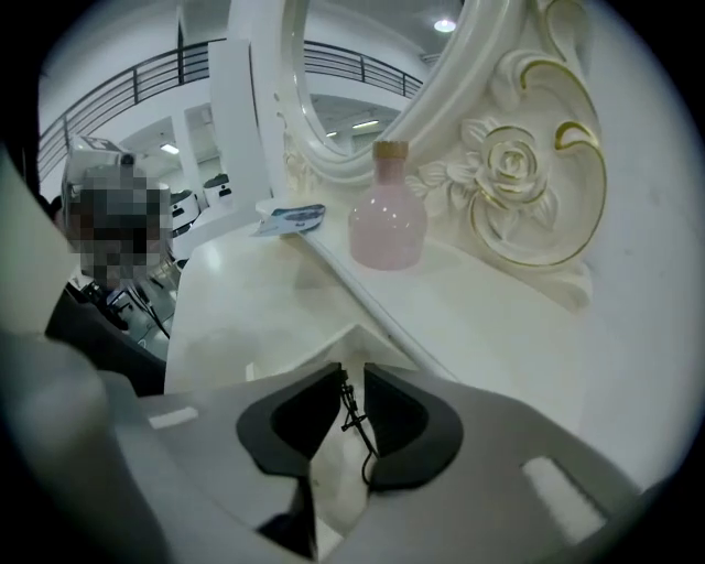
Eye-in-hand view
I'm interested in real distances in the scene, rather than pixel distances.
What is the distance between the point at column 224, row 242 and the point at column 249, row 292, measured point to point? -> about 370 millimeters
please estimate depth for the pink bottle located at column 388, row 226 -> about 132 millimeters
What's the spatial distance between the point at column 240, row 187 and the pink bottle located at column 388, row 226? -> about 1182 millimeters
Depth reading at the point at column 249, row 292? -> about 282 millimeters
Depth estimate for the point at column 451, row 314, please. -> about 110 millimeters
